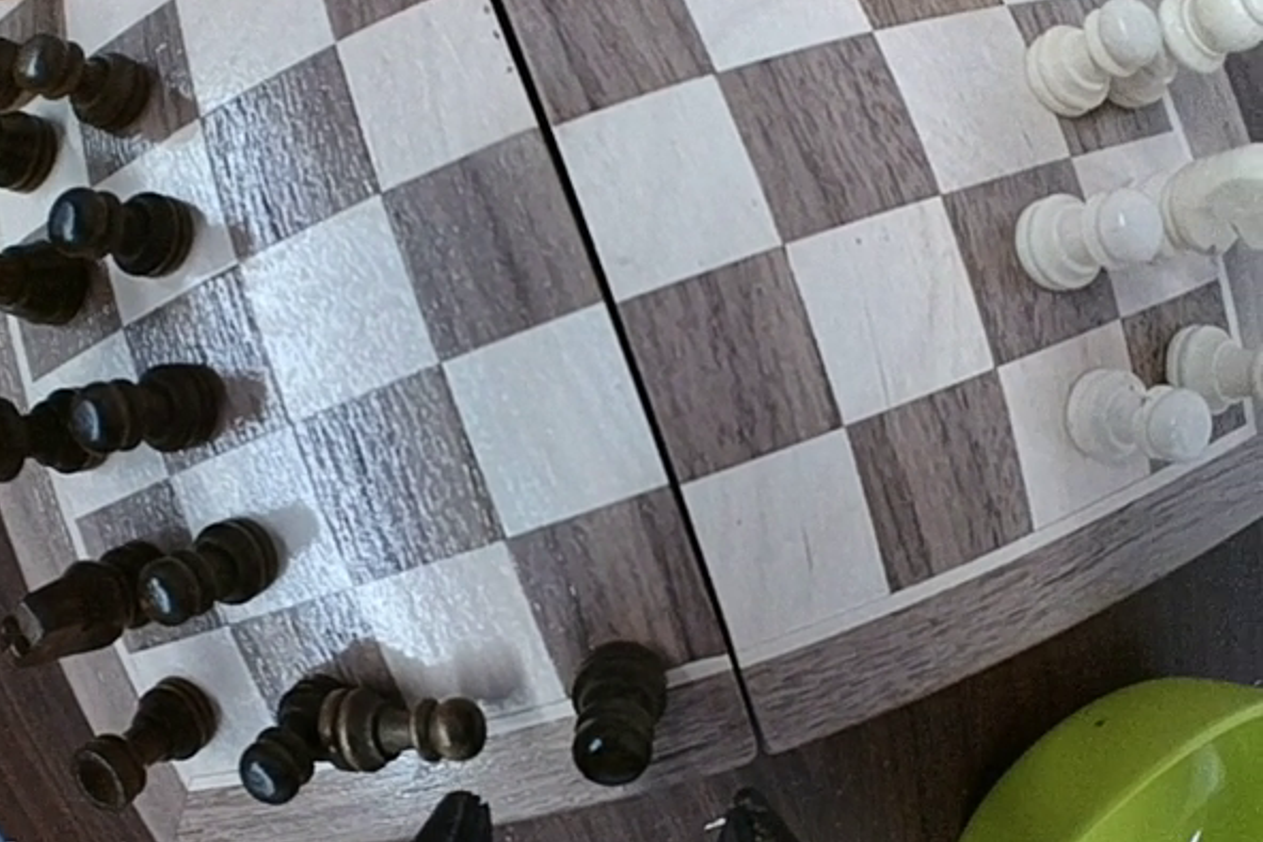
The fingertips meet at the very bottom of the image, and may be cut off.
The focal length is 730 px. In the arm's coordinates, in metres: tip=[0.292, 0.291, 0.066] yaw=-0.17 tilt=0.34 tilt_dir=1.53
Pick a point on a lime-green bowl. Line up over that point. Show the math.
Lime-green bowl: at (1118, 836)
Where the gripper would land: (603, 808)
Gap right in the image ≈ 0.129 m
Gap up in the image ≈ -0.054 m
Image right, in the arm's axes = (cos(yaw), sin(yaw)) = (cos(-0.17), sin(-0.17)) = (0.986, -0.169)
Image up, in the arm's axes = (-sin(yaw), cos(yaw)) = (0.169, 0.986)
Move = gap right × image right + gap up × image up = 0.129 × (0.986, -0.169) + (-0.054) × (0.169, 0.986) = (0.118, -0.075) m
Goal = tip + move = (0.292, 0.291) + (0.118, -0.075) = (0.410, 0.216) m
Distance to move = √(0.118² + (-0.075)²) = 0.140 m
Lined up to begin with (within 0.02 m)? 0.140 ≥ 0.02, so no
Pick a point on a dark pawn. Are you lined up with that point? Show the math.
Dark pawn: at (619, 681)
Where the gripper would land: (603, 808)
Gap right in the image ≈ 0.002 m
Gap up in the image ≈ 0.014 m
Image right, in the arm's axes = (cos(yaw), sin(yaw)) = (cos(-0.17), sin(-0.17)) = (0.986, -0.169)
Image up, in the arm's axes = (-sin(yaw), cos(yaw)) = (0.169, 0.986)
Move = gap right × image right + gap up × image up = 0.002 × (0.986, -0.169) + 0.014 × (0.169, 0.986) = (0.004, 0.013) m
Goal = tip + move = (0.292, 0.291) + (0.004, 0.013) = (0.296, 0.304) m
Distance to move = √(0.004² + 0.013²) = 0.014 m
Lined up (within 0.02 m)? 0.014 < 0.02, so yes
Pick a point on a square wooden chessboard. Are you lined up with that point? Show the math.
Square wooden chessboard: at (615, 312)
Where the gripper would land: (603, 808)
Gap right in the image ≈ 0.002 m
Gap up in the image ≈ 0.072 m
Image right, in the arm's axes = (cos(yaw), sin(yaw)) = (cos(-0.17), sin(-0.17)) = (0.986, -0.169)
Image up, in the arm's axes = (-sin(yaw), cos(yaw)) = (0.169, 0.986)
Move = gap right × image right + gap up × image up = 0.002 × (0.986, -0.169) + 0.072 × (0.169, 0.986) = (0.014, 0.071) m
Goal = tip + move = (0.292, 0.291) + (0.014, 0.071) = (0.306, 0.362) m
Distance to move = √(0.014² + 0.071²) = 0.072 m
Lined up (within 0.02 m)? 0.072 ≥ 0.02, so no
